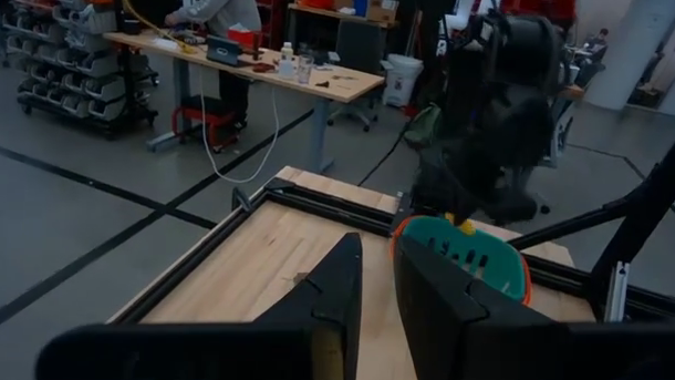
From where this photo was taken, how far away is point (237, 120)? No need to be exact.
306 cm
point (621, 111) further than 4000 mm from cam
Yes
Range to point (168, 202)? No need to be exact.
226 cm
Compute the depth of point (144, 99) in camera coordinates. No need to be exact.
312 cm
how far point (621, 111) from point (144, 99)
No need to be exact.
678 cm
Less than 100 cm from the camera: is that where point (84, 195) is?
No
